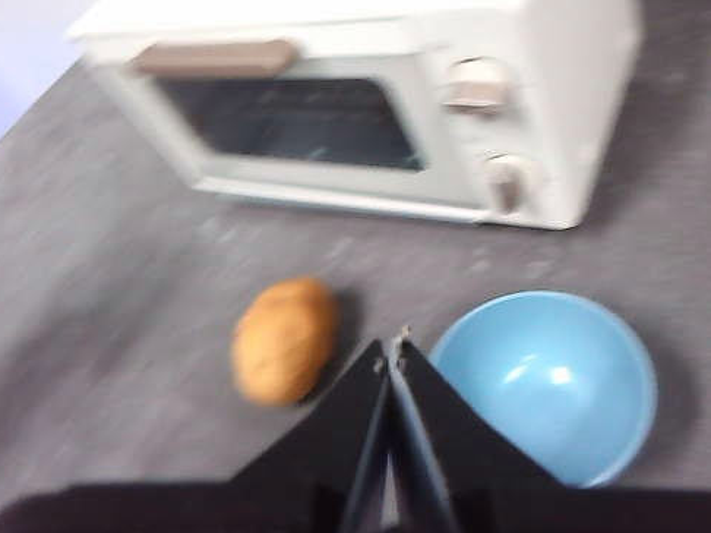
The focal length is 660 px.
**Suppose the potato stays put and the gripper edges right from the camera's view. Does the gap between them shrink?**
No.

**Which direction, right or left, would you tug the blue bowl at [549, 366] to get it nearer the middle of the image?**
Left.

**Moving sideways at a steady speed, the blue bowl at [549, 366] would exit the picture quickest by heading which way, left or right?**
Right.

